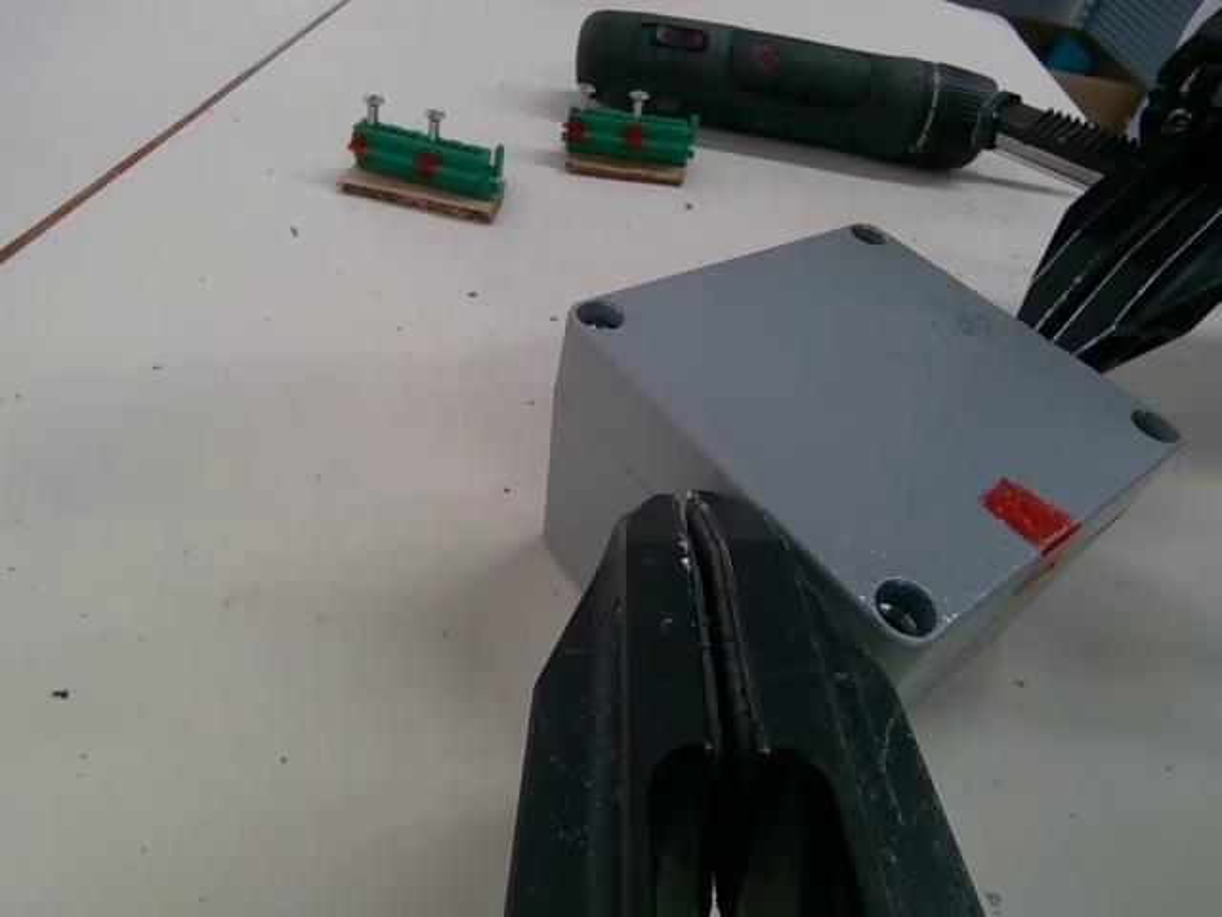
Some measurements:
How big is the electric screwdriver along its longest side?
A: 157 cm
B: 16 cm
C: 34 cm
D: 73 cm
B: 16 cm
